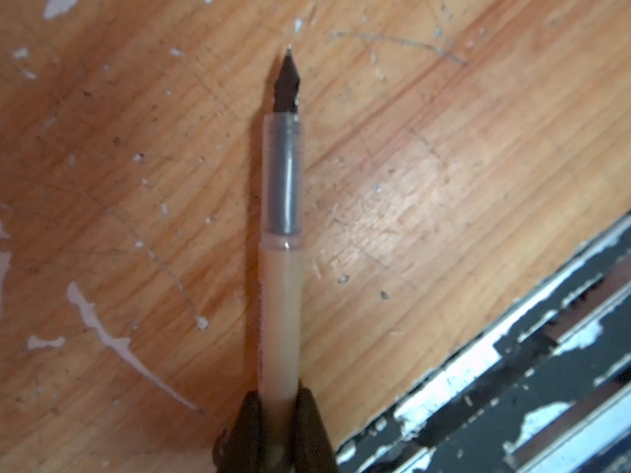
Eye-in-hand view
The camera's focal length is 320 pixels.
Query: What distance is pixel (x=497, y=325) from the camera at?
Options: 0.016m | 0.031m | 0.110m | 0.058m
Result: 0.110m
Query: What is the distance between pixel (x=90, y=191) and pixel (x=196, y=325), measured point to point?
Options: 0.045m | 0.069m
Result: 0.045m
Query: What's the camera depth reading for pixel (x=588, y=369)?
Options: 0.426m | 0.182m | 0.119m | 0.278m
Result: 0.119m
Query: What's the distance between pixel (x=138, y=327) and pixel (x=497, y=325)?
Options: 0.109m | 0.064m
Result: 0.109m
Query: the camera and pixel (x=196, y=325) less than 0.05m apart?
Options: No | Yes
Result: No
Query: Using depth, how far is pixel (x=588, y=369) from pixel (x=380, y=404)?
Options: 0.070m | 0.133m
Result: 0.070m
